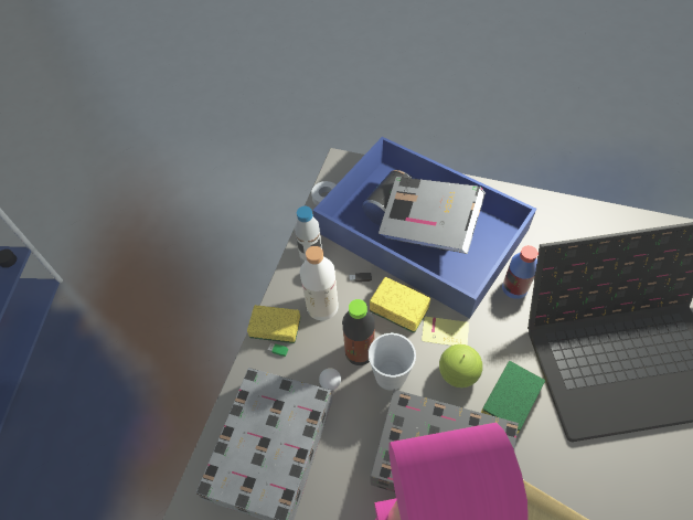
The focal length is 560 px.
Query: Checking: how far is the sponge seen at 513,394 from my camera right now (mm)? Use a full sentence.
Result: Relative to the camera, the sponge seen at 513,394 sits at a depth of 979mm.
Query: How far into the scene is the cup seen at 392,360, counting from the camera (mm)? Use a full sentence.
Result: Measured from the camera, the cup seen at 392,360 is 1040mm away.
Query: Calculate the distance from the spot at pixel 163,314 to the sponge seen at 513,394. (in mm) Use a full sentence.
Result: As the crow flies, the spot at pixel 163,314 to the sponge seen at 513,394 is 1266mm.
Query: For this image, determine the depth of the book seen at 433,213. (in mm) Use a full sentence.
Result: The distance between the camera and the book seen at 433,213 comes out to 1098mm.
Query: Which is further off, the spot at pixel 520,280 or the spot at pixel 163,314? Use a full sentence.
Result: Of the spot at pixel 520,280 and the spot at pixel 163,314, the more remote from the camera is the spot at pixel 163,314.
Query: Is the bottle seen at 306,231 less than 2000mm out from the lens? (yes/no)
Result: Yes
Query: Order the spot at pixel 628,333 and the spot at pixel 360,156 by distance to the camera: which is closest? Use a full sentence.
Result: Of the spot at pixel 628,333 and the spot at pixel 360,156, the shallower in depth is the spot at pixel 628,333.
